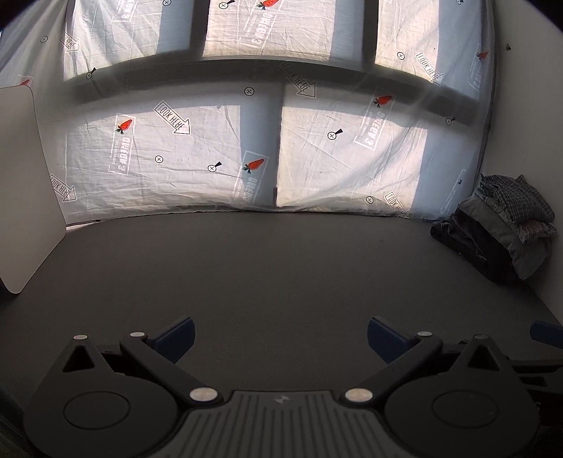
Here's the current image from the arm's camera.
The Euclidean distance from the dark grey table at (282, 268) to the printed sheet at (218, 141) measures 463 millimeters.
Of the dark grey table at (282, 268) and the printed sheet at (218, 141), the one in front from the camera's view is the dark grey table.
distance from the surface at (371, 107) to the surface at (171, 276) is roughly 784 millimeters
Between the surface at (135, 88) and the surface at (174, 304), the object deeper in the scene is the surface at (135, 88).
The surface at (69, 273) appears at a camera distance of 546 millimeters.
From the lens, the surface at (170, 375) is about 68 millimeters away.
Between the surface at (258, 289) and the surface at (69, 273), the distance is 529 millimeters.
Between the surface at (135, 88) and the surface at (170, 375), the distance is 901 millimeters.
